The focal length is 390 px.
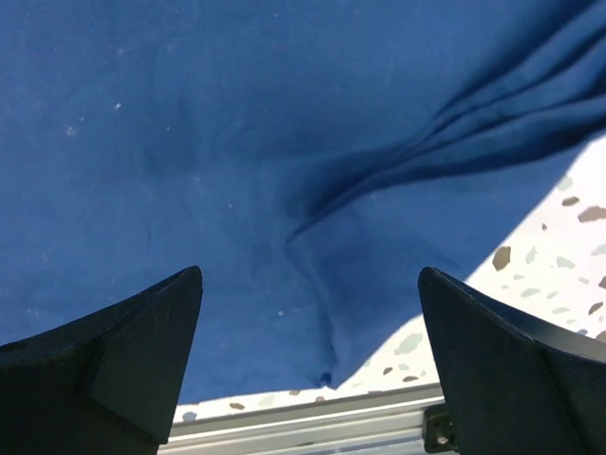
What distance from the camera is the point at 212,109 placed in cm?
18.4

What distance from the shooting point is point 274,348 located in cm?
28.2

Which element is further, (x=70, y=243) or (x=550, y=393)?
(x=70, y=243)

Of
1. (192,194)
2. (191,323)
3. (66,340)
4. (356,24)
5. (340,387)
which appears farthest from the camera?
(340,387)

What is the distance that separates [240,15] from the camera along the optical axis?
16.3 centimetres

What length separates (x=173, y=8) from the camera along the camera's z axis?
0.161 meters

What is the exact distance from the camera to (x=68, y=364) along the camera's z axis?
0.070 m

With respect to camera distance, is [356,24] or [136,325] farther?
[356,24]

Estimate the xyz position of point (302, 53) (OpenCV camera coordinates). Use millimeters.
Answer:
(0, -78, 173)

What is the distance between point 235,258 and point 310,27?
0.131 meters

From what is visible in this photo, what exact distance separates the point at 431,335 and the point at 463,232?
119 millimetres

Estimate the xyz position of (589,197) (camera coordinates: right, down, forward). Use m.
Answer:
(0.178, -0.019, 0.232)

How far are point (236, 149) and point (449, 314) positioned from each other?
0.425 ft

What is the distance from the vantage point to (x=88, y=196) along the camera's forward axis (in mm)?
205

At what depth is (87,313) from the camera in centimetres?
25.0

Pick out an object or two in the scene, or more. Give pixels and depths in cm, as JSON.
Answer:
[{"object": "cloth", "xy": [188, 136], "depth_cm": 19.0}]

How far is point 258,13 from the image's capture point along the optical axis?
0.163 m
